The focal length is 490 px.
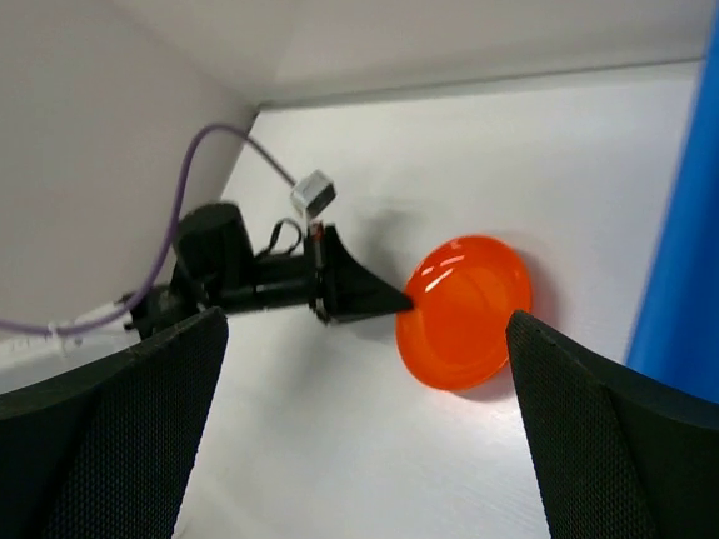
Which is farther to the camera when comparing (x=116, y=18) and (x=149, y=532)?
(x=116, y=18)

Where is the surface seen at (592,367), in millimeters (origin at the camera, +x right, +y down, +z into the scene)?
(46, 19, 94)

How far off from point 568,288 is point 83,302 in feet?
2.456

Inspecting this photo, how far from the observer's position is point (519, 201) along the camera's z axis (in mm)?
486

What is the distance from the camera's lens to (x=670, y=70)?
43.0 centimetres

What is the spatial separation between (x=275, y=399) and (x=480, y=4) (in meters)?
0.496

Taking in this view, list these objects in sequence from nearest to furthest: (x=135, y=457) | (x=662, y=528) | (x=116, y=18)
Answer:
(x=662, y=528), (x=135, y=457), (x=116, y=18)

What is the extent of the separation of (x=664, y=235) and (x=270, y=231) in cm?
57.0

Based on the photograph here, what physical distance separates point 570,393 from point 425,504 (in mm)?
393

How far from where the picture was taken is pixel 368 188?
0.639 metres

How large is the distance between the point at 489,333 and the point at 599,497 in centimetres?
37.0

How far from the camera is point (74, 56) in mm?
746

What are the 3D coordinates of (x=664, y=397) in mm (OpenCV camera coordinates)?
(51, 21, 79)

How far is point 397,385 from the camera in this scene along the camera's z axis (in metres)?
0.504

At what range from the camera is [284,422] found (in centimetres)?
58.7

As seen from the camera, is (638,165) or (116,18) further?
(116,18)

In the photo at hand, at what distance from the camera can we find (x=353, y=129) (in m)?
0.705

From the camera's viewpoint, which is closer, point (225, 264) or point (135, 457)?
point (135, 457)

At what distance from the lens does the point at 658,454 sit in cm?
6.4

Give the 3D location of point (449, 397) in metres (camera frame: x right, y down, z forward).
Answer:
(0.085, 0.120, 0.462)

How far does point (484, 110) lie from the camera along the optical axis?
557 mm

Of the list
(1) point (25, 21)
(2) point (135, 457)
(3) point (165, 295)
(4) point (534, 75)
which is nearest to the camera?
(2) point (135, 457)

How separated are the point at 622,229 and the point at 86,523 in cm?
43.2
